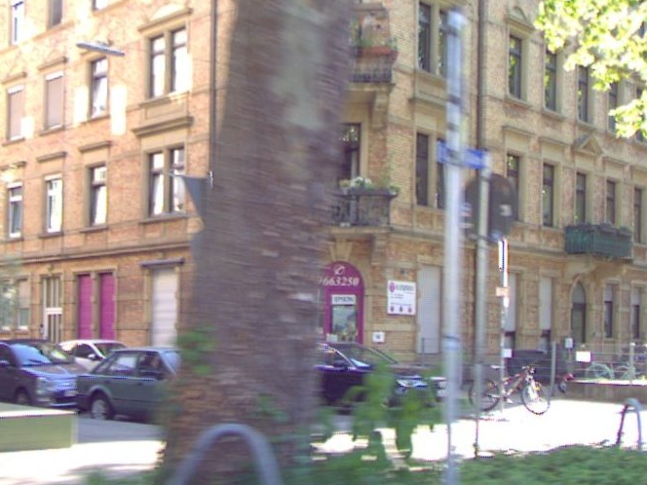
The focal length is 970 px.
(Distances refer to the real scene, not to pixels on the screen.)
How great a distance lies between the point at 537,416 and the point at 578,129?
1734 centimetres

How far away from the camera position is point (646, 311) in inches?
1522

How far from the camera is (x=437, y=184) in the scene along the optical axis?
29.3 meters

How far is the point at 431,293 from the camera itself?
28425mm

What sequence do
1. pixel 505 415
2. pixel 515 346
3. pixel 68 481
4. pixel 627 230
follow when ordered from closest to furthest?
pixel 68 481 < pixel 505 415 < pixel 515 346 < pixel 627 230

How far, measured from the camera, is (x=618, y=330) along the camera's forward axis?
3689 centimetres

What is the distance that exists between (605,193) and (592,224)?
3.21 meters

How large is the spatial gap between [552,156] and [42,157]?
1730 cm

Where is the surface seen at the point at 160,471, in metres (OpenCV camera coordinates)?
(-0.85, 1.16, 4.94)

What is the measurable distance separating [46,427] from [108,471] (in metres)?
6.41

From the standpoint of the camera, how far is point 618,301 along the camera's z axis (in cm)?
3695

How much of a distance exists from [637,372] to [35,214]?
20456 millimetres

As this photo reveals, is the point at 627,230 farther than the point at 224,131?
Yes

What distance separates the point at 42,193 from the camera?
3425 cm

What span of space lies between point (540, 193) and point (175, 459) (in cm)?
2877

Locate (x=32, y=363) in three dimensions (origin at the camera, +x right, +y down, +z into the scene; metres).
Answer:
(-5.88, 2.33, 18.82)

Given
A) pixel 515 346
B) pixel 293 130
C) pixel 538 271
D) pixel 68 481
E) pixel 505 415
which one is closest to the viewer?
pixel 293 130

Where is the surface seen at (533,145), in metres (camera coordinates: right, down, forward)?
(6.31, -2.80, 32.33)

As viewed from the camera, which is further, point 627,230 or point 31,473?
point 627,230

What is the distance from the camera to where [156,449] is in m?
5.03

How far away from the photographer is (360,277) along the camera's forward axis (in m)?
26.7

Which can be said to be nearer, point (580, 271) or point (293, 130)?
point (293, 130)

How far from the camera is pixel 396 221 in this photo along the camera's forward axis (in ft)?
88.5
